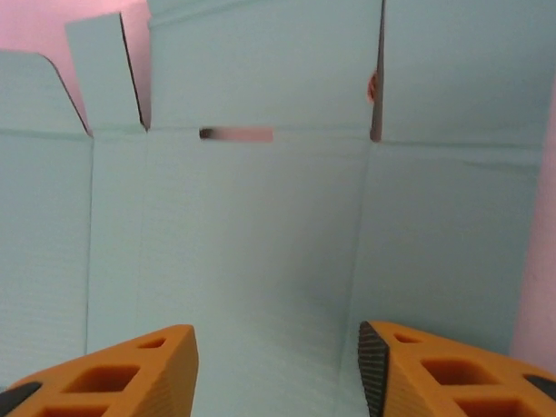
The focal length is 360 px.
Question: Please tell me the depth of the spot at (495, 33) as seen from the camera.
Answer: ~8.4 cm

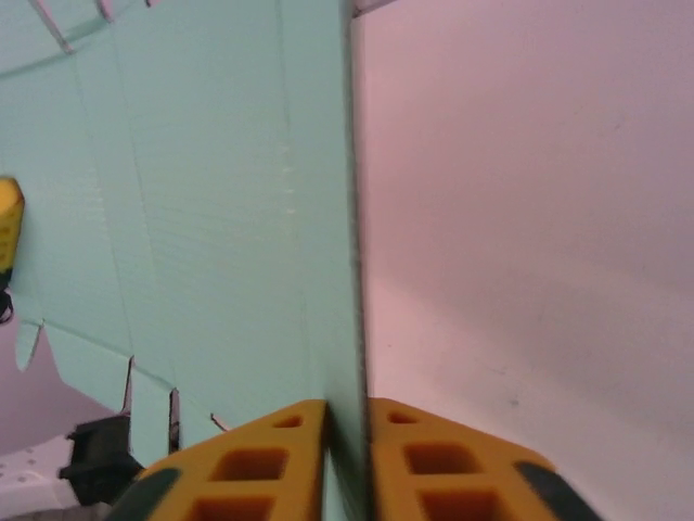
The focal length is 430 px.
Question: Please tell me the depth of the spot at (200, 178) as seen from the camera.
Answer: ~13.3 cm

